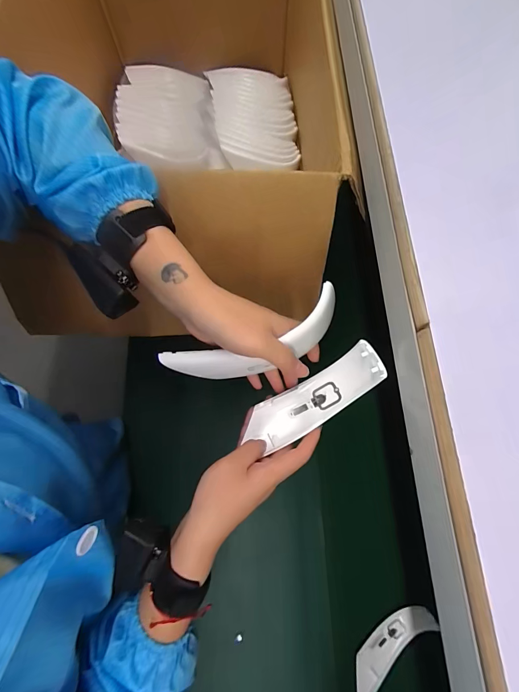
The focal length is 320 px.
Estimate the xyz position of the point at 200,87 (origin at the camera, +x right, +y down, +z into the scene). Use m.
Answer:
(-0.144, -0.632, 0.793)

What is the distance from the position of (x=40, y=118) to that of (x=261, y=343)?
0.244 m

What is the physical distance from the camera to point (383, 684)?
538 millimetres

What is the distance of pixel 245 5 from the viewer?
2.701 ft

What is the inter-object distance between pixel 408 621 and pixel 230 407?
49.5 centimetres

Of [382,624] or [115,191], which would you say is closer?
[115,191]

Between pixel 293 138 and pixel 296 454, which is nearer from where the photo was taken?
pixel 296 454

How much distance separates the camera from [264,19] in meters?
0.860

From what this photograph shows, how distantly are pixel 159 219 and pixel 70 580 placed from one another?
287 millimetres

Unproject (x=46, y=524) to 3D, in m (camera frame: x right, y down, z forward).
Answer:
(-0.164, 0.138, 0.251)

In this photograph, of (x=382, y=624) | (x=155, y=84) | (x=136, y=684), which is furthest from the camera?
(x=155, y=84)

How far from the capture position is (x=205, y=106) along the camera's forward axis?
80.0cm

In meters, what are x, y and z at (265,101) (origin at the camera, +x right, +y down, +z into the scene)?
(0.014, -0.589, 0.782)

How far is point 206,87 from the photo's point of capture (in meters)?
0.793

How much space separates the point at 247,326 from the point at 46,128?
0.217m

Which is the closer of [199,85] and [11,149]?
[11,149]

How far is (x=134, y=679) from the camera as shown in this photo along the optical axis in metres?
0.274

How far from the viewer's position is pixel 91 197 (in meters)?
0.259

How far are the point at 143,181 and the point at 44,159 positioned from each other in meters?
0.072

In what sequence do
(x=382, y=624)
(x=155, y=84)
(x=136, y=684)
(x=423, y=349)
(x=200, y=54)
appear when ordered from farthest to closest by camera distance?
(x=200, y=54), (x=155, y=84), (x=382, y=624), (x=136, y=684), (x=423, y=349)

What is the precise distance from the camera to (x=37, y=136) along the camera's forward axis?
25.2cm

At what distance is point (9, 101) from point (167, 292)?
178 mm

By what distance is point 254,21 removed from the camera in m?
0.860
